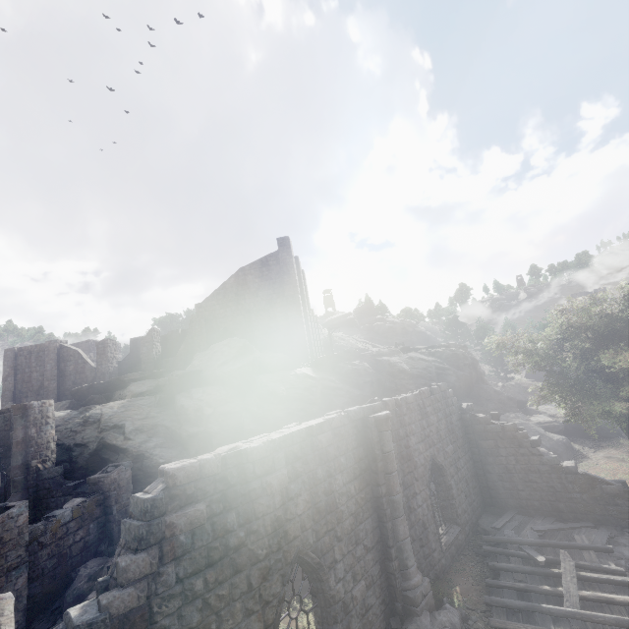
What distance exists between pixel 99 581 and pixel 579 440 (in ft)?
113

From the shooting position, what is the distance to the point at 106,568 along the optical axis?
12828mm

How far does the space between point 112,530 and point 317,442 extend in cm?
1292

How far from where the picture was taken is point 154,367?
30.0 metres

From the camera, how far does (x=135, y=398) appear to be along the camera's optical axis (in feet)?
77.5

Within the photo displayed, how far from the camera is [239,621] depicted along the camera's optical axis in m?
6.32

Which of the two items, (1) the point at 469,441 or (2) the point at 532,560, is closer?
(2) the point at 532,560

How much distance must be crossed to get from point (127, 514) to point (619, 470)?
29.8 metres

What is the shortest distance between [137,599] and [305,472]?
4.23m

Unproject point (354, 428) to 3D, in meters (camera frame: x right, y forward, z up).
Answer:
(1.32, 10.45, -3.77)

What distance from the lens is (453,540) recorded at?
517 inches

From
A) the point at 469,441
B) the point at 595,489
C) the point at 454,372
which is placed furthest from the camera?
the point at 454,372

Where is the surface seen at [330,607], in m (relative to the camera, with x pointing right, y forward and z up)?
(0.41, 7.98, -7.44)

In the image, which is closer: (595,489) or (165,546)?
(165,546)

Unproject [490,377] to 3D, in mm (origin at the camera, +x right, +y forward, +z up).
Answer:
(31781, 56656, -11420)

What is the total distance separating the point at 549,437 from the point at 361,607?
75.9 ft

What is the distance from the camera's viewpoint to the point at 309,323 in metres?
34.5

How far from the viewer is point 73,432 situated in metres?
20.7

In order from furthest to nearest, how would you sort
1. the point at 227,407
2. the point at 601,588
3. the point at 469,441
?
1. the point at 227,407
2. the point at 469,441
3. the point at 601,588

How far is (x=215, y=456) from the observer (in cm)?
675

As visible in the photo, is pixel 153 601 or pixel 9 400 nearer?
pixel 153 601

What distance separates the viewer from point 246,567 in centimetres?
668

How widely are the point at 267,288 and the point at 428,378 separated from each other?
1675 cm
